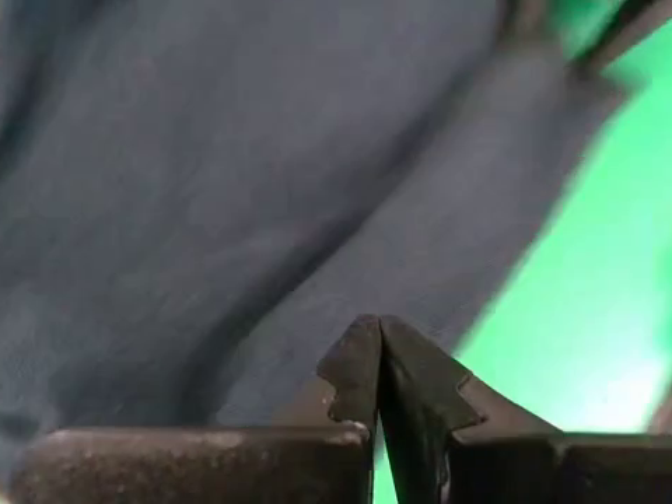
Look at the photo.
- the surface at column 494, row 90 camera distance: 23.4 cm
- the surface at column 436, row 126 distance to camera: 22.9 cm
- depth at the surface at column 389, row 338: 9.0 cm
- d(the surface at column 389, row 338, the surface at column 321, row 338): 11.8 cm
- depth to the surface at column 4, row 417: 17.8 cm
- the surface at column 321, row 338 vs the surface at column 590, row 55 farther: The surface at column 590, row 55
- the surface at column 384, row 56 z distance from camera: 21.4 cm
